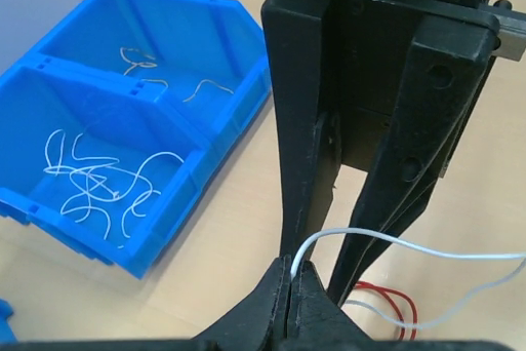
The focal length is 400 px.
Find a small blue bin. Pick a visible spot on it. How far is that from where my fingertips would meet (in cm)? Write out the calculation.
Where the fingertips would meet: at (294, 266), depth ~ 14.9 cm
Small blue bin: at (65, 111), depth ~ 48.2 cm
Ahead = object depth - fingertip depth = 48.2 - 14.9 = 33.3 cm
Right of the fingertips ~ -29.2 cm
Down from the fingertips ~ -15.1 cm
Straight-line distance = sqrt(ahead**2 + right**2 + down**2) = sqrt(33.3**2 + (-29.2)**2 + (-15.1)**2) = 46.8 cm
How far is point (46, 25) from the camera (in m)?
0.524
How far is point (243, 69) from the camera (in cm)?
51.2
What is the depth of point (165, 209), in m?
0.386
